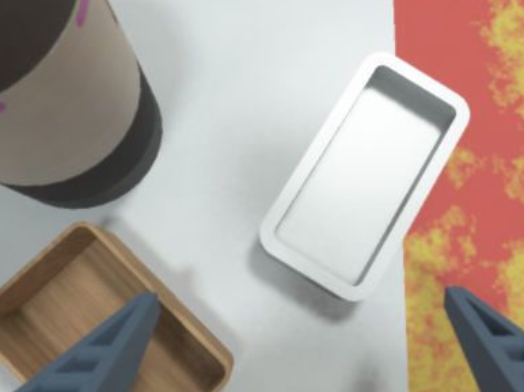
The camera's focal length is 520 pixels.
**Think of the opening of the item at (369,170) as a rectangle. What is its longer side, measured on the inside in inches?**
3.0 inches

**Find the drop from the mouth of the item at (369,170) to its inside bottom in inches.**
0.5 inches

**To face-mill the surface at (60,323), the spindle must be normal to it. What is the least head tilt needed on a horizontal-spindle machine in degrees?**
90 deg

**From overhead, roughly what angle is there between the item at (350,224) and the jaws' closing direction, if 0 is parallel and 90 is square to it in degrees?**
58 deg

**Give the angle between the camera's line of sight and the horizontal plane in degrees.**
79 deg

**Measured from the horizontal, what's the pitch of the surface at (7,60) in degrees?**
90 deg

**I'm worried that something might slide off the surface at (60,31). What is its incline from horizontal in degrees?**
89 deg

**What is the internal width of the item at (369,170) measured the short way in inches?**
1.3 inches

